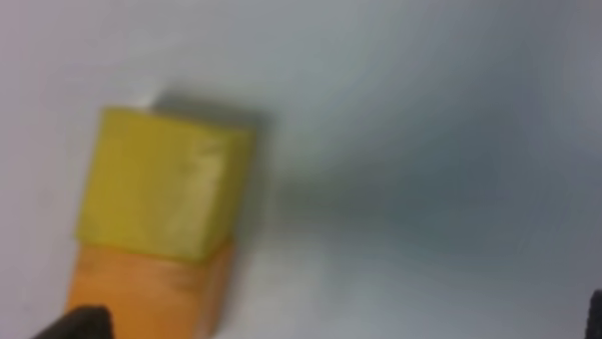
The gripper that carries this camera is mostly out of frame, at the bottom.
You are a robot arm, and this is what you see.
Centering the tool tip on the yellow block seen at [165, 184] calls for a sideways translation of 1.8 inches to the left.
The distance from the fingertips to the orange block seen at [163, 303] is 2.8 inches.
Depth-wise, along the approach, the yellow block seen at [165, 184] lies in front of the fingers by 2.4 inches.
